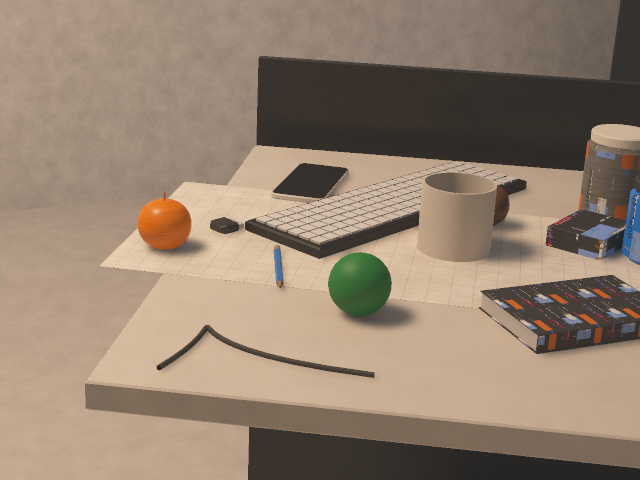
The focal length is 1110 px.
Question: Camera distance of the phone at (310, 183), in m? Just the number.
Answer: 1.57

Question: How far away from the viewer does the book at (566, 312) sit, in m? Just the number.
Answer: 1.15

Question: What's the z-distance of the pencil at (278, 266) from the camera, in m? Just the number.
Answer: 1.27

Question: What's the range from the camera to point (95, 200), in m? Just the number.
Answer: 3.88

Question: how far apart the phone at (310, 183) and the pencil at (278, 266)
[m] Just the number.
Answer: 0.32

Question: Give me the depth of point (111, 312). [m] Just the number.
Answer: 3.03

